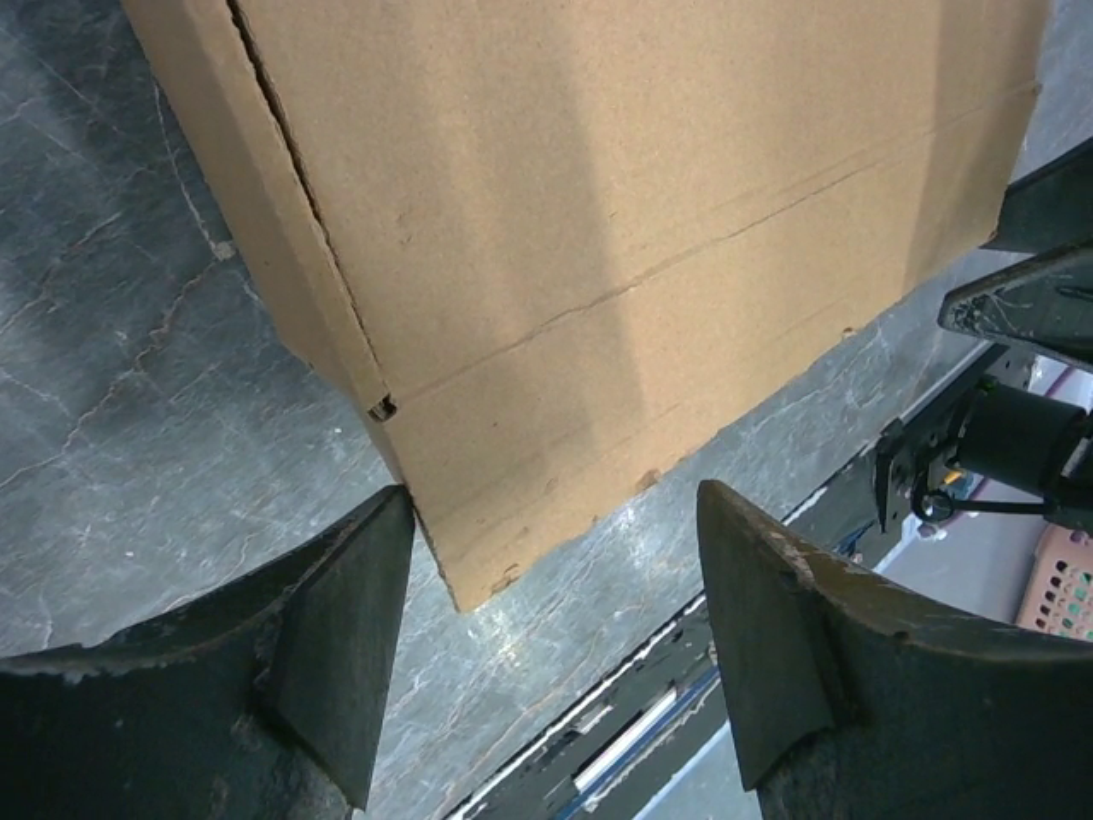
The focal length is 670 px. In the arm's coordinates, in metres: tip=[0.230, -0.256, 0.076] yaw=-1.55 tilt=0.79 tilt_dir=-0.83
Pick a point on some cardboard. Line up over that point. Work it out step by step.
Cardboard: pixel (559, 231)
Where the gripper would land: (533, 486)
Offset right in the picture ≈ 0.005 m
Offset up in the picture ≈ 0.057 m
Picture right, in the arm's axes = (cos(yaw), sin(yaw)) = (cos(-1.55), sin(-1.55)) = (0.021, -1.000)
Picture up, in the arm's axes = (-sin(yaw), cos(yaw)) = (1.000, 0.021)
Move = offset right · picture right + offset up · picture up = 0.005 · (0.021, -1.000) + 0.057 · (1.000, 0.021) = (0.057, -0.004) m
New position = tip + move = (0.230, -0.256) + (0.057, -0.004) = (0.287, -0.260) m
Length of the move = √(0.057² + (-0.004)²) = 0.057 m
Lined up before moving (within 0.02 m)? 0.057 ≥ 0.02, so no
